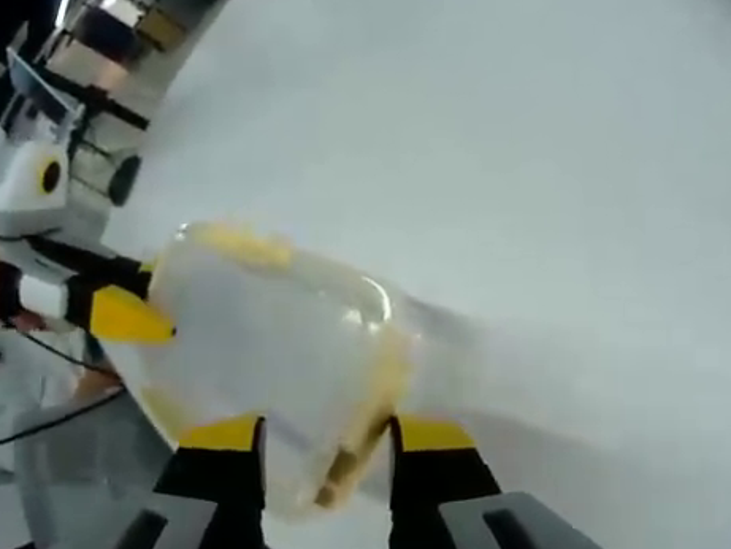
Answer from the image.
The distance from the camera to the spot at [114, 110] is 24 inches.
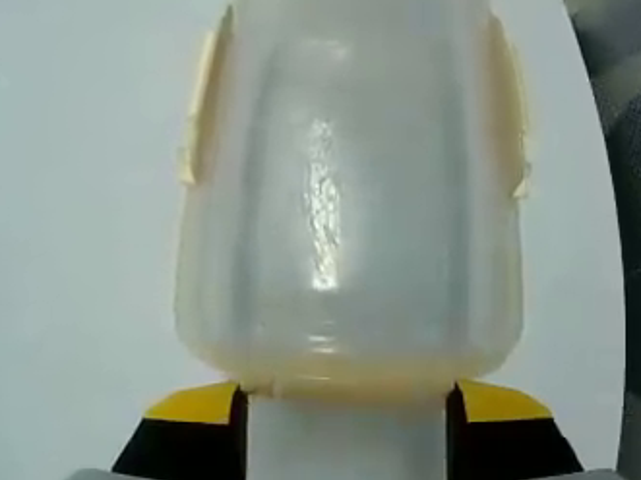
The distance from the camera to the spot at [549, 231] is 8 inches.
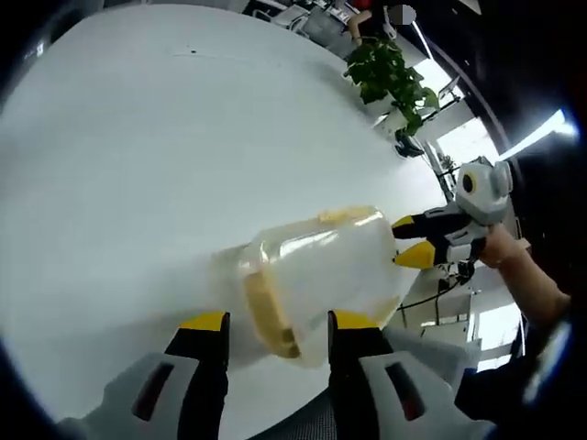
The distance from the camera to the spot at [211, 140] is 8 inches.
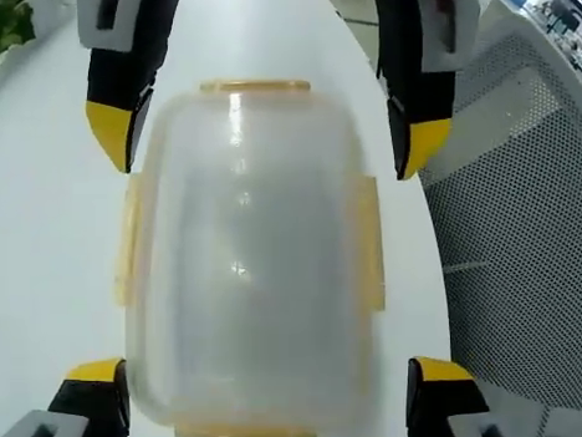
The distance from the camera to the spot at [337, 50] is 10 inches.
